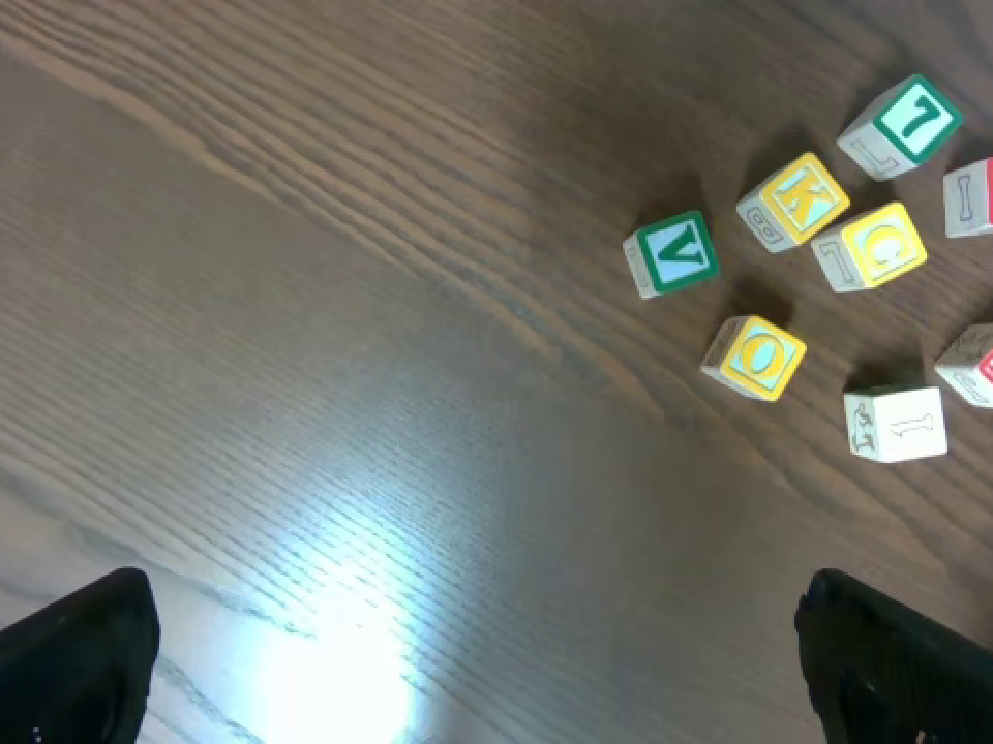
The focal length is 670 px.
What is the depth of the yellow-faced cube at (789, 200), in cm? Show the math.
Actual span ≈ 3.2 cm
Endpoints: (770, 176), (814, 233)
Apparent span = √((814 - 770)² + (233 - 176)²) = 72 px
Depth = focal length · actual span / apparent span = 670 · 3.2 / 72 = 29.8 cm
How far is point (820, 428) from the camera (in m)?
0.327
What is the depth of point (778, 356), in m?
0.297
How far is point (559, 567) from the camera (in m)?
0.334
